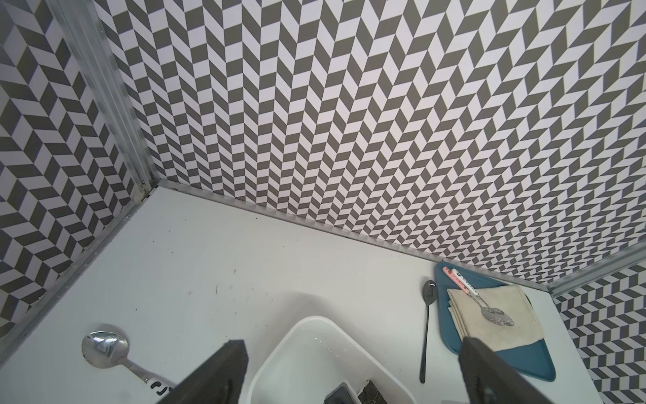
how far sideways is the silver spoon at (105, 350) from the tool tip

left by 333 mm

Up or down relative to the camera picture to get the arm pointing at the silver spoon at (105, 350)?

down

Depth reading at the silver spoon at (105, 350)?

319 mm

